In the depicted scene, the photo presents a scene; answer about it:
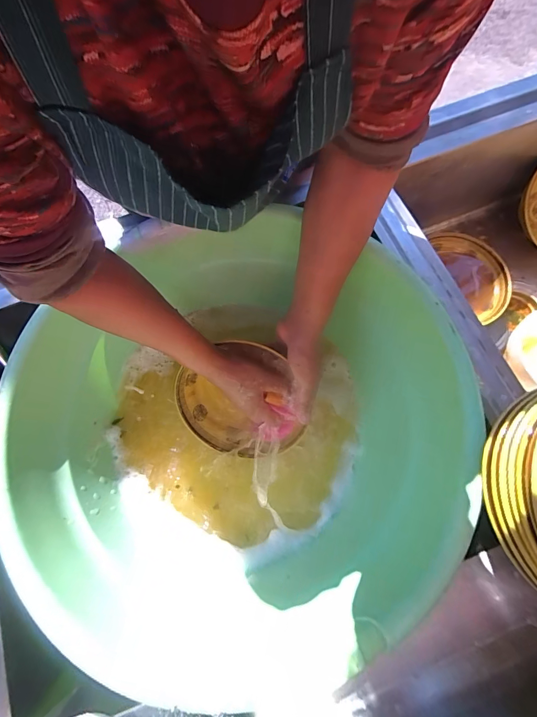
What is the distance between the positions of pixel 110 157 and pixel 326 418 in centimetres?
43.2

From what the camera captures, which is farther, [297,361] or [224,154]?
[297,361]

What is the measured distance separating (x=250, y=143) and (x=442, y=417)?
1.057 ft

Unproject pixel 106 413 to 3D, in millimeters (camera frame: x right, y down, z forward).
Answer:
(-229, 73, 495)

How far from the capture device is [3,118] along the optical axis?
0.145 metres

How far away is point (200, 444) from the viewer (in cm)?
53.2

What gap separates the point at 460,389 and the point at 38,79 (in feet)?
1.316

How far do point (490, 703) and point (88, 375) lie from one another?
0.495 meters

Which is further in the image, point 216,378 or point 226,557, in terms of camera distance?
point 226,557

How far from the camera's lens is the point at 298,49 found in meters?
0.175

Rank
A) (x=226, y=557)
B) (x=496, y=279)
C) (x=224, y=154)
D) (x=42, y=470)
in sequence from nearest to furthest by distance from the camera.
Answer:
1. (x=224, y=154)
2. (x=42, y=470)
3. (x=226, y=557)
4. (x=496, y=279)

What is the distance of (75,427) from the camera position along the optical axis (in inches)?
17.38

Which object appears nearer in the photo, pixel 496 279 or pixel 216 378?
pixel 216 378

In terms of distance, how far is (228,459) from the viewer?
1.727ft

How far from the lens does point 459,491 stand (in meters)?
0.343

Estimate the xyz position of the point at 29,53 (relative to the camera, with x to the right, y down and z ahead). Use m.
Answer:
(-0.103, -0.131, 0.131)

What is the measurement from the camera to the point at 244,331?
59.9 cm

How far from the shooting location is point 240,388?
1.409 ft

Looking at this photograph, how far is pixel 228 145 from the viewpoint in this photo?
0.229m

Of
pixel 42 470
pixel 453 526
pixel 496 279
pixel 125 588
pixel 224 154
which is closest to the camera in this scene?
pixel 224 154

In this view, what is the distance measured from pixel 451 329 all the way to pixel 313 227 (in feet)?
0.576

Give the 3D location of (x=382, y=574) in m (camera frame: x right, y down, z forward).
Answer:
(0.101, 0.191, 0.355)

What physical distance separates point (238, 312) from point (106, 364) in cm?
21.6
